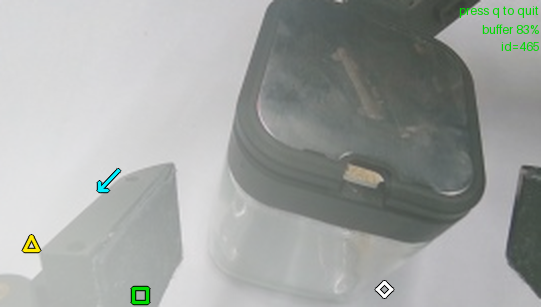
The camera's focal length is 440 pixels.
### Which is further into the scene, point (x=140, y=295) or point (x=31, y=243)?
Point (x=31, y=243)

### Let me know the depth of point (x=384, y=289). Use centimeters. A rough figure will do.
About 19 cm

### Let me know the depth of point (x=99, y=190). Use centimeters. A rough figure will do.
About 19 cm

